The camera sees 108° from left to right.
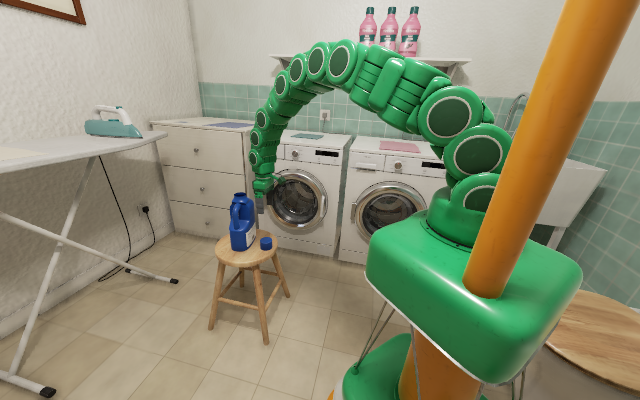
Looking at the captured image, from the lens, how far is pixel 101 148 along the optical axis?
37.78 inches

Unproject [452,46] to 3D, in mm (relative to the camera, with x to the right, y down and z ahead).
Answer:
(895, -1037, 1586)

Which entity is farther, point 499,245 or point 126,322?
point 126,322

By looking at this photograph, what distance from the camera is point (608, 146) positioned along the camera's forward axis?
4.376 ft

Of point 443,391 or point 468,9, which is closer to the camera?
point 443,391

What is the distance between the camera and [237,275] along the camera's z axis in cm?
133.7

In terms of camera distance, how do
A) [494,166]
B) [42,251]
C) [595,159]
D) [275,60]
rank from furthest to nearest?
[275,60], [595,159], [42,251], [494,166]

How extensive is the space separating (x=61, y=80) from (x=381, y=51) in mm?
1634

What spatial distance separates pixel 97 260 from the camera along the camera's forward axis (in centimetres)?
146.5

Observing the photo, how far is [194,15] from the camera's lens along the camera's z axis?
1.874 m

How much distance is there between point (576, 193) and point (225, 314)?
6.492 feet

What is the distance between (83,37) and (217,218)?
4.107 ft

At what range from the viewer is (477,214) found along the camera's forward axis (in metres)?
0.412

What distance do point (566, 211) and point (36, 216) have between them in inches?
108.33

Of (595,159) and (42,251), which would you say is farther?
(595,159)

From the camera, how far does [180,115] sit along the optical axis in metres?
1.934

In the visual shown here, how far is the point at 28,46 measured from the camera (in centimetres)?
105.9

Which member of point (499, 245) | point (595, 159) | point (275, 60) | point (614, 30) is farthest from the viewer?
point (275, 60)

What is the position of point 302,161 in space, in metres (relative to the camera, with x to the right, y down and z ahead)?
(-0.115, -0.253, 1.542)

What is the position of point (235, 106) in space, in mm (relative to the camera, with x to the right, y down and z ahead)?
(-748, -828, 2079)

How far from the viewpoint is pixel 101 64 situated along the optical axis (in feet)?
4.407

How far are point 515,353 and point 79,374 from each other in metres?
1.526

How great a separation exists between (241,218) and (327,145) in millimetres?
707
